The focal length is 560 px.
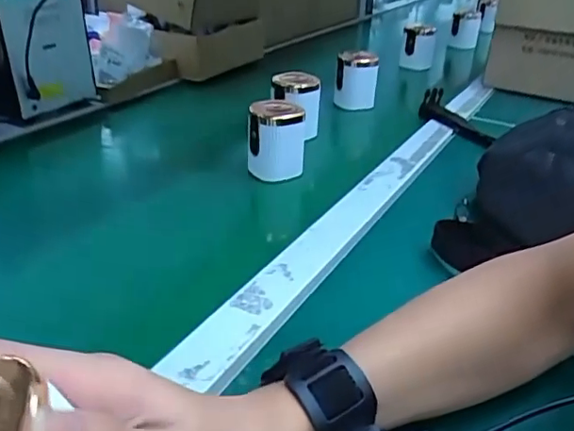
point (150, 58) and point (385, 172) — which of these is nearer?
point (385, 172)

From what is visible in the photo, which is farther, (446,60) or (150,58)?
(446,60)

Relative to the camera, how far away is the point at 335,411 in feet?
0.82

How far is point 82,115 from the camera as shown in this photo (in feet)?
2.39

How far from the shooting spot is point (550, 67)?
0.91 m

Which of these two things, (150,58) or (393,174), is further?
(150,58)

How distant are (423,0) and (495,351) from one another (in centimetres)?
219.5

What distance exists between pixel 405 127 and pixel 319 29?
44.3cm

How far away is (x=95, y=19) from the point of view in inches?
41.90

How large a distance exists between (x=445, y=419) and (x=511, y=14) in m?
0.77

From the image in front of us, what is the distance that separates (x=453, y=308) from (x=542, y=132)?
1.075 feet

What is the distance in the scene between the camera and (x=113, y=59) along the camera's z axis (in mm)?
812

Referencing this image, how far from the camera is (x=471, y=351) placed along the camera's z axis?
0.993 ft

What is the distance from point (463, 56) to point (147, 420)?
1237 millimetres

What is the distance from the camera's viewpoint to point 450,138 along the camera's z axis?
715 millimetres

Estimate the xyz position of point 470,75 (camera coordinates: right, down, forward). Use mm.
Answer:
(424, -321, 1301)

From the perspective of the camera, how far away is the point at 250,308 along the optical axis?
397 millimetres

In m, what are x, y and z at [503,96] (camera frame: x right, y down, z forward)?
(0.351, -0.192, 0.914)

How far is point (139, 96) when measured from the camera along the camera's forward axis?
838mm

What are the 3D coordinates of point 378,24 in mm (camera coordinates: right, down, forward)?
(289, -605, 1783)

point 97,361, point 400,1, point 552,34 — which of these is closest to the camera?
point 97,361

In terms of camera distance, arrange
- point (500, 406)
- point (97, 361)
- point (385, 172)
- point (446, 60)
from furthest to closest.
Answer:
point (446, 60) → point (385, 172) → point (500, 406) → point (97, 361)

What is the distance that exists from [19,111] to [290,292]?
45.6 centimetres
